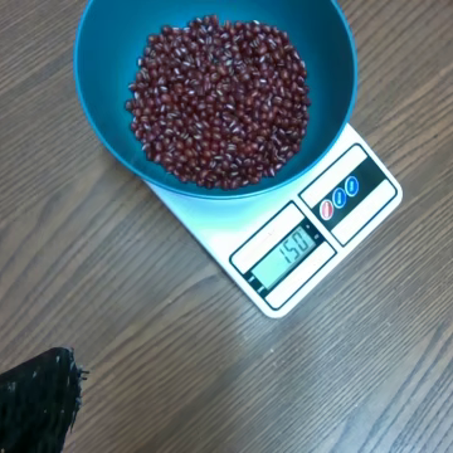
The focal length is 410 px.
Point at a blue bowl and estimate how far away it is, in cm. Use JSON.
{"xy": [118, 20], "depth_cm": 26.1}
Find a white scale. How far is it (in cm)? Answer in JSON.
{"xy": [281, 234], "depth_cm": 31.4}
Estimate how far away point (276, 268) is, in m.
0.311
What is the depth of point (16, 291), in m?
0.302
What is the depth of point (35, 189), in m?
0.315
